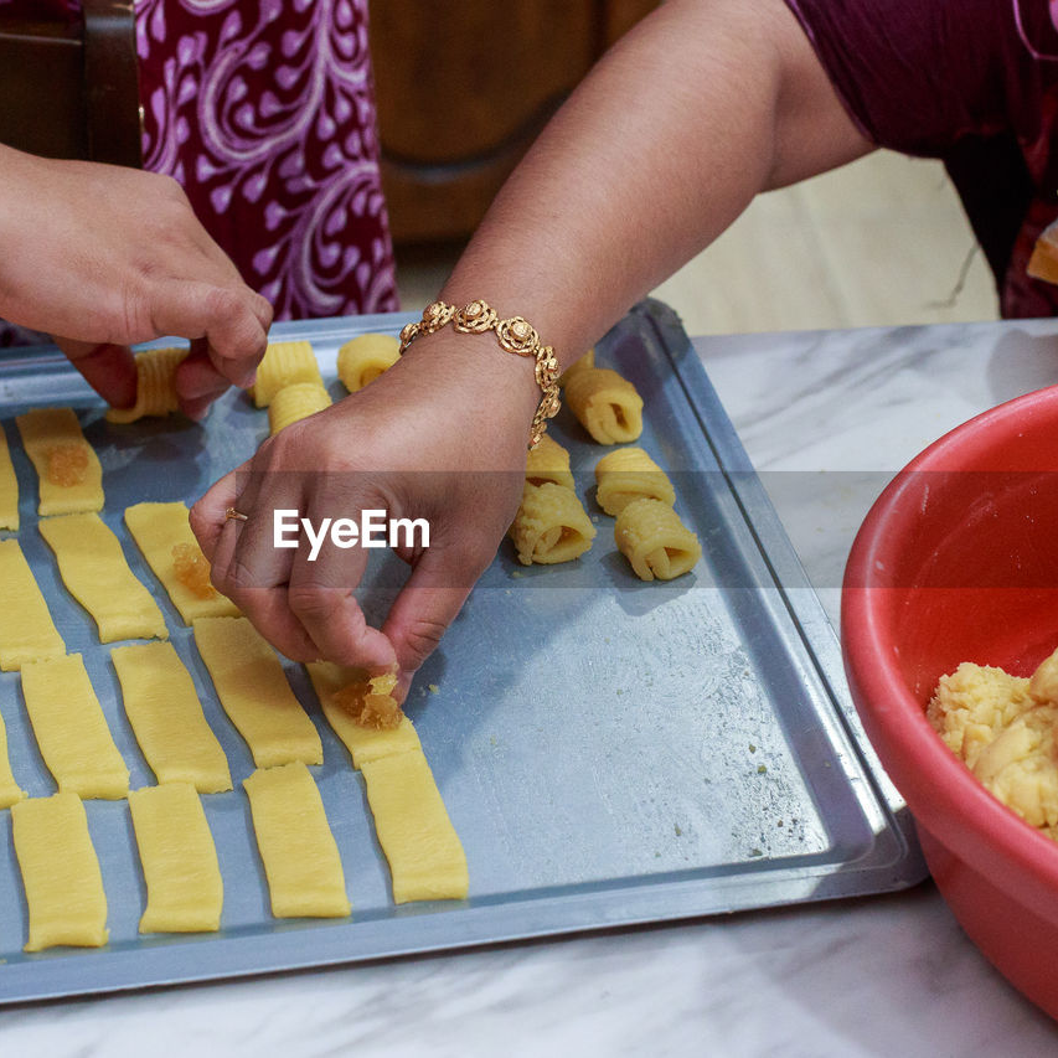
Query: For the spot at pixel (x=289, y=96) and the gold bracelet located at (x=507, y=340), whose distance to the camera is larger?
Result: The spot at pixel (x=289, y=96).
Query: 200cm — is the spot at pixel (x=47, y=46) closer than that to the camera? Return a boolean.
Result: True
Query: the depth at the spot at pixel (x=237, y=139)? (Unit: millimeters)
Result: ~1036mm.
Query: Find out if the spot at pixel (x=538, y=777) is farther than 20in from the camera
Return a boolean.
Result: True
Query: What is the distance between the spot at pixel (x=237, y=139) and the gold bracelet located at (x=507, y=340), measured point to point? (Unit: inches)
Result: ~11.9in.
